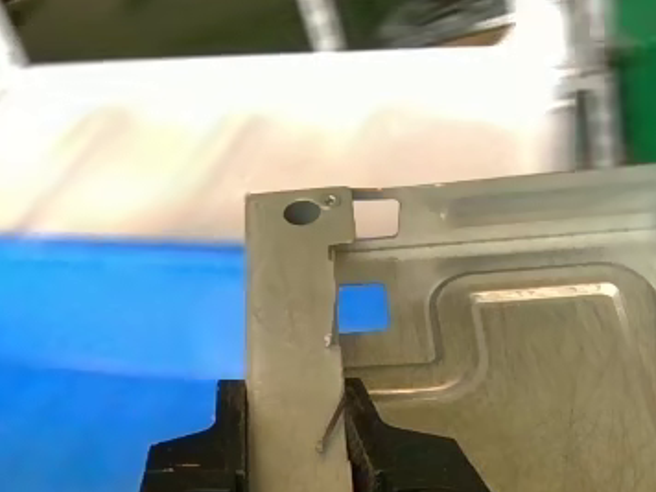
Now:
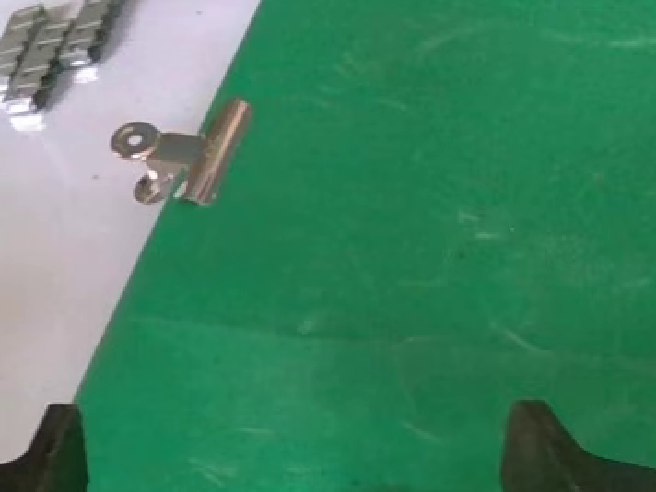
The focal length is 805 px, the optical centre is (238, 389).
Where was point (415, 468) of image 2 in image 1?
out of view
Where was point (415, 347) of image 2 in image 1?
out of view
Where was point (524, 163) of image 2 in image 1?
out of view
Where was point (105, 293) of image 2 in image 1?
out of view
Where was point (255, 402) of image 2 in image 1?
out of view
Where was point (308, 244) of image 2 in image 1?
out of view
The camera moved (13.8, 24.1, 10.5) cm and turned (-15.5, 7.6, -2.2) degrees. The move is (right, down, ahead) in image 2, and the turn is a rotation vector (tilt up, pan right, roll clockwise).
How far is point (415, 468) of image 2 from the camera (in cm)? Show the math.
Same point in image 1: out of view, so can't triangulate
Depth by eye ≈ 27.0 cm
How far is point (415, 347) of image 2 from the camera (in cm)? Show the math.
Same point in image 1: out of view, so can't triangulate
Depth by eye ≈ 30.0 cm
